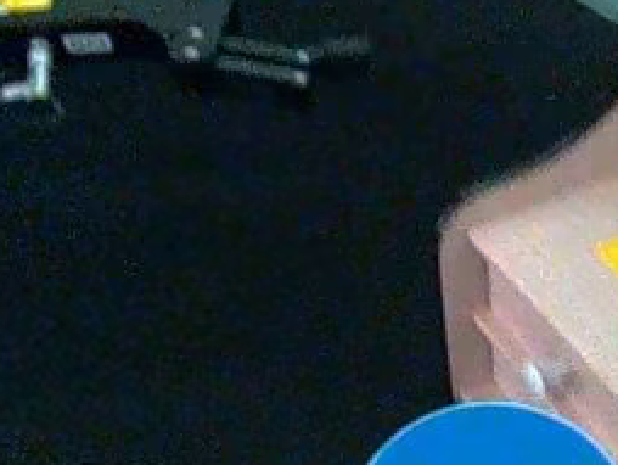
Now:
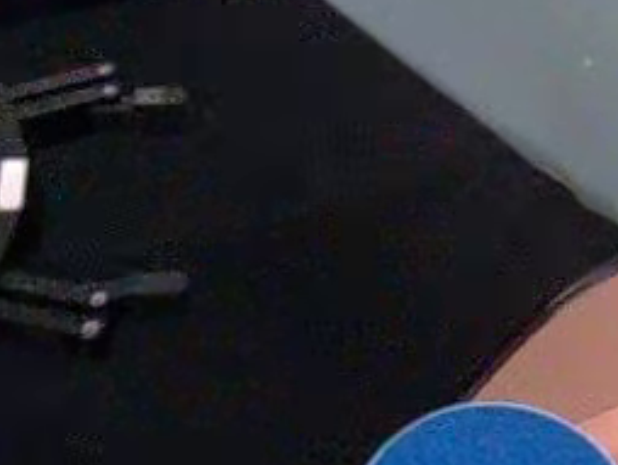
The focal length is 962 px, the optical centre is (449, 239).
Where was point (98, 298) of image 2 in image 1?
[302, 57]
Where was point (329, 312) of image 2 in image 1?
[445, 133]
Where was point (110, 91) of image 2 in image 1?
out of view
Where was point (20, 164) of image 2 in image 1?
out of view
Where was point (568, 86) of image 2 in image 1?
out of view
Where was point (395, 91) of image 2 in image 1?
out of view
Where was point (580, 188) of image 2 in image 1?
out of view
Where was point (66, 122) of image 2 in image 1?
out of view
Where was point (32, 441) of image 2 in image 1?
[209, 228]
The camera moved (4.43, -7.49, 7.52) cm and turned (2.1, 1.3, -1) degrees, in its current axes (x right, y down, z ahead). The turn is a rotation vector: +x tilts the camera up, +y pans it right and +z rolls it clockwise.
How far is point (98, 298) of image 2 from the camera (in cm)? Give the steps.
Same point in image 1: (302, 57)
Lens distortion: small
With the camera's turn undone = (302, 57) rotated by (-2.1, -1.3, 1) degrees = (283, 90)
Parallax in y = 90 - 298 = -208 px
Pixels from centre = 90 - 239 = -149 px
Depth = (focal length * move down - pixels from centre * move ahead) / parallax = (962 * (-7.49) - (-149) * 7.52) / (-208) = (-7205.38 - (-1120.48)) / (-208) = -6084.9 / (-208) = 29.3 cm
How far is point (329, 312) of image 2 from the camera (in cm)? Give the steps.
Same point in image 1: (445, 133)
Lens distortion: small
With the camera's turn undone = (445, 133) rotated by (-2.1, -1.3, 1) degrees = (425, 168)
Parallax in y = 168 - 312 = -144 px
Pixels from centre = 168 - 239 = -71 px
Depth = (focal length * move down - pixels from centre * move ahead) / parallax = (962 * (-7.49) - (-71) * 7.52) / (-144) = (-7205.38 - (-533.92)) / (-144) = -6671.46 / (-144) = 46.3 cm
